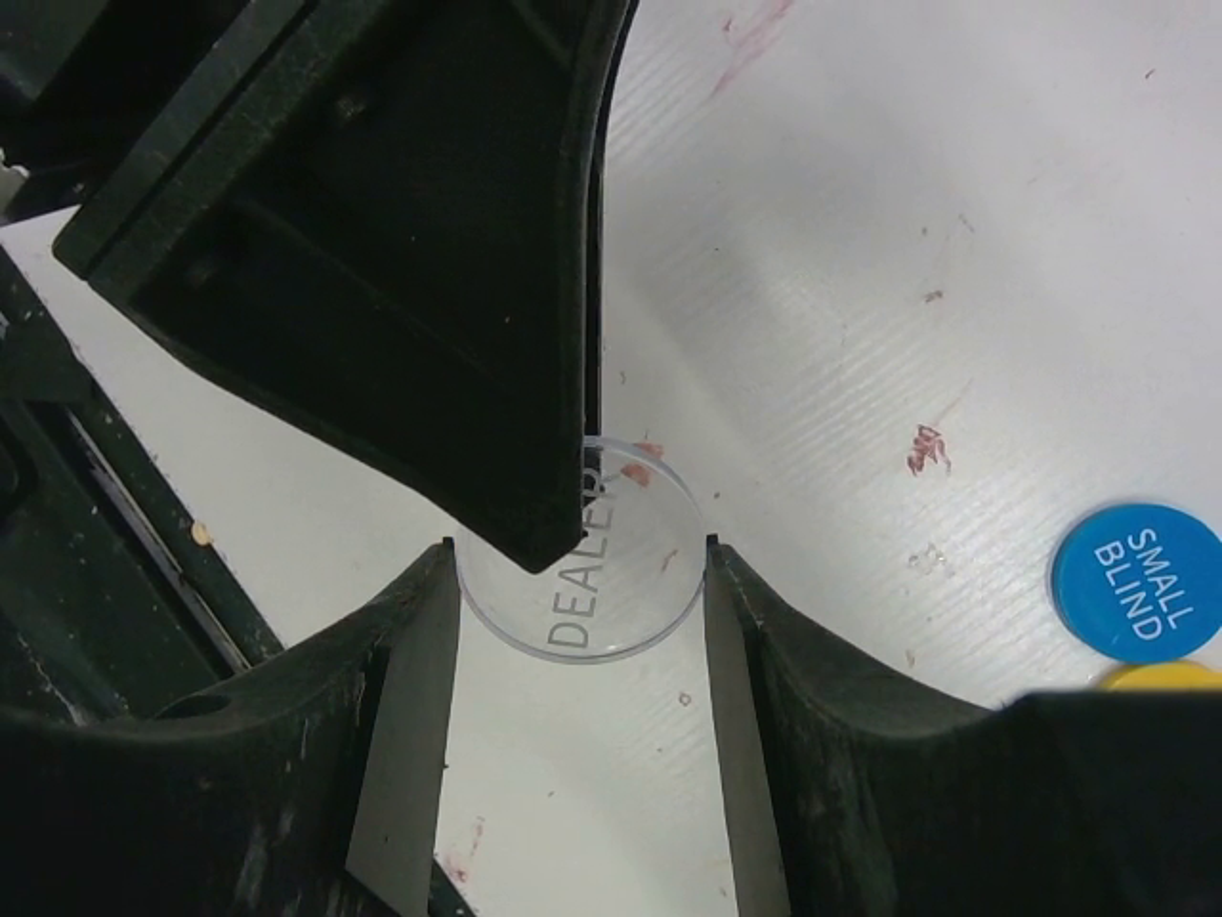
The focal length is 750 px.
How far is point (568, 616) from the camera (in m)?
0.149
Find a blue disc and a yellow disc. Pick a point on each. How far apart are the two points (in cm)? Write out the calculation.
Blue disc: at (1138, 568), depth ≈ 22.9 cm
Yellow disc: at (1169, 673), depth ≈ 23.0 cm
Gap across the image ≈ 3.4 cm
Depth gap = 23.0 − 22.9 = 0.1 cm
Straight-line distance = √(gap across the image² + depth gap²) = √(3.4² + 0.1²) = 3.4 cm
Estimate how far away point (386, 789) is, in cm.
8.9
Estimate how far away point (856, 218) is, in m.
0.242
